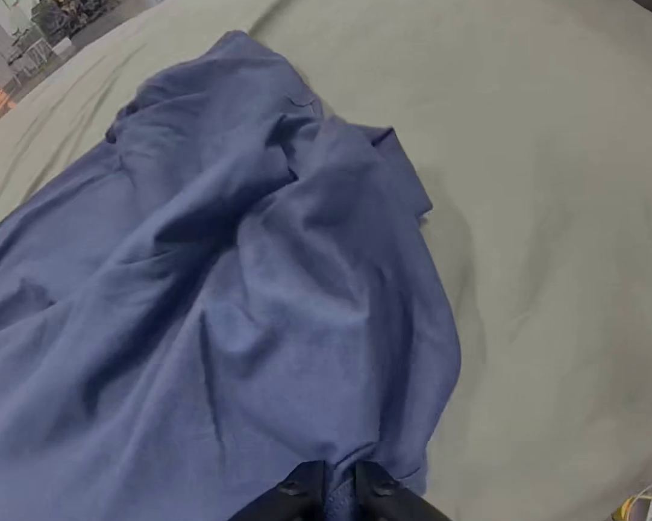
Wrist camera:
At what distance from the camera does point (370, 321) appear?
0.115 meters.
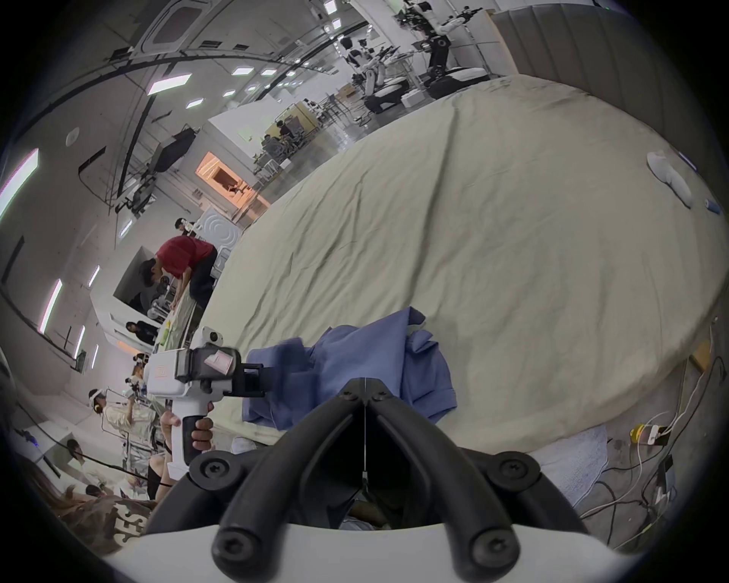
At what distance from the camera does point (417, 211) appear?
0.374 meters.
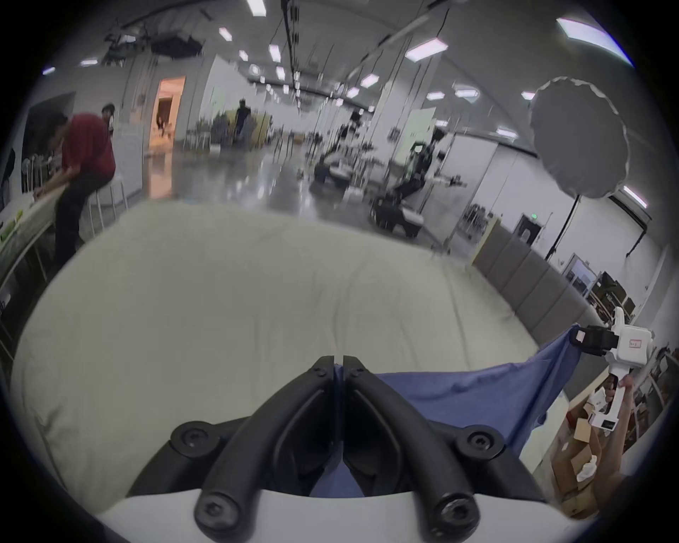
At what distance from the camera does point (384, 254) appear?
0.863 meters.
